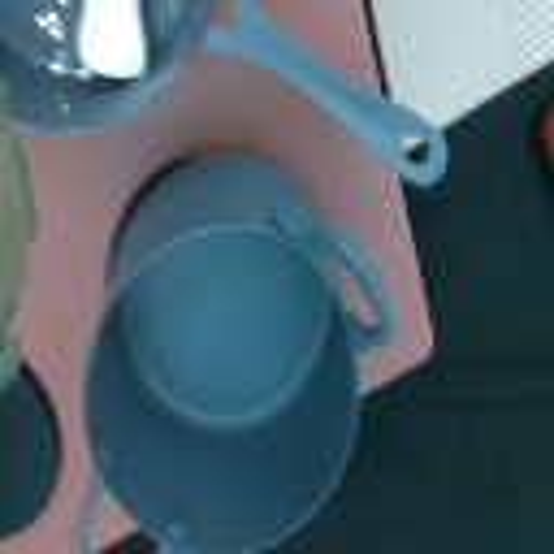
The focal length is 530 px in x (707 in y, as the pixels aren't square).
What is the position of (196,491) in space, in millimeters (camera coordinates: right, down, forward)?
(-40, 79, 268)

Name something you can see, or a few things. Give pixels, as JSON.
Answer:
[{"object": "fish", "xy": [110, 32]}]

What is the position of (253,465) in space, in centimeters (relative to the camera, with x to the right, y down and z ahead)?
(-1.2, 7.1, 27.4)

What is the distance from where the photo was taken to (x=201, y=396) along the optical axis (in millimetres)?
283

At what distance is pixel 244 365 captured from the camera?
27.8cm

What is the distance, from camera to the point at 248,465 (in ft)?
0.901

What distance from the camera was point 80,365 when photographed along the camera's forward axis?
295 millimetres

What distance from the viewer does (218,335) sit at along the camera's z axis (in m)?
0.273

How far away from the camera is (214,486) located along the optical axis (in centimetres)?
27.0

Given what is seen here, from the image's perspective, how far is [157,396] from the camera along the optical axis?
0.281m

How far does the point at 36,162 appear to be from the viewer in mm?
262
